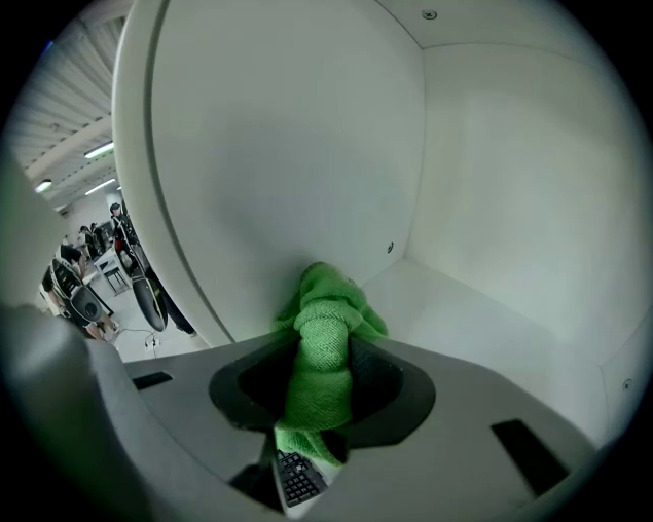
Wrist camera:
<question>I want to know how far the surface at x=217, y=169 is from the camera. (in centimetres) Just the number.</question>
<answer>6.8</answer>
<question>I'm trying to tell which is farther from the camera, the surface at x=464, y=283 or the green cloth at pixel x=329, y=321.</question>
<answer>surface at x=464, y=283</answer>
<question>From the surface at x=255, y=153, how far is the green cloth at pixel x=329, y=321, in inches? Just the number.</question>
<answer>4.3</answer>
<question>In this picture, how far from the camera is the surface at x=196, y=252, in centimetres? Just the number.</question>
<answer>7.9</answer>
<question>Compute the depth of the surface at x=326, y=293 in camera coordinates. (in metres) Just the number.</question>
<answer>0.099</answer>
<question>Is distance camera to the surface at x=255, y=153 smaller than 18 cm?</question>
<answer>yes</answer>
